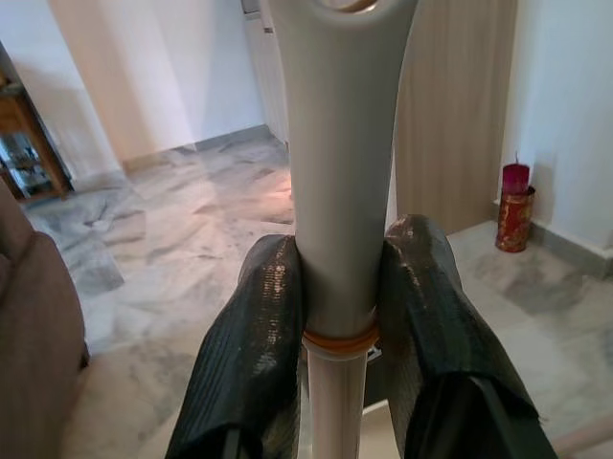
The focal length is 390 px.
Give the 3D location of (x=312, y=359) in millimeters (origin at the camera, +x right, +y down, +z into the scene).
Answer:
(1, 34, 102)

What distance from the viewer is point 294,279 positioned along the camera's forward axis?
0.254 feet

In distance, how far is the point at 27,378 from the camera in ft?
2.803

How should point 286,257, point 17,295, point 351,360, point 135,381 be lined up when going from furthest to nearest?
point 135,381 > point 17,295 > point 351,360 > point 286,257

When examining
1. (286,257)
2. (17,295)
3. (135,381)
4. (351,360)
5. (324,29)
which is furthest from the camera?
(135,381)

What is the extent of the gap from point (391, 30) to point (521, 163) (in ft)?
4.712

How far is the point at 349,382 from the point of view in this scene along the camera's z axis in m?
0.112

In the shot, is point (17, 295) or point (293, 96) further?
point (17, 295)

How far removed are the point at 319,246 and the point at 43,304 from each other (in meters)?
1.090

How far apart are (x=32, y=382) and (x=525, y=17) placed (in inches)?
62.68

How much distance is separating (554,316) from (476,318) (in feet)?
3.969

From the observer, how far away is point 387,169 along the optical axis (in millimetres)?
78

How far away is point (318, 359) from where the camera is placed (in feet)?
0.330

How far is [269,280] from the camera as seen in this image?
2.93 inches

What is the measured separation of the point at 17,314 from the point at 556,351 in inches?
50.41

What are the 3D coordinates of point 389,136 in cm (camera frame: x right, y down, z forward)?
(1.5, -1.7, 7.4)

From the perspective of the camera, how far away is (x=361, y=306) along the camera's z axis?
3.55 inches

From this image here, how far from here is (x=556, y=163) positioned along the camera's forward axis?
46.38 inches

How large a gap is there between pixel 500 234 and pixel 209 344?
142.9 cm

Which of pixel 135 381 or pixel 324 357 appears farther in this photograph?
pixel 135 381

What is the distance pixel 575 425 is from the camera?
33.44 inches

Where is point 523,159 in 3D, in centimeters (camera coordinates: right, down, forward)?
(71.1, -23.2, 129.6)

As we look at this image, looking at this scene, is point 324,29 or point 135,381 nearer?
point 324,29
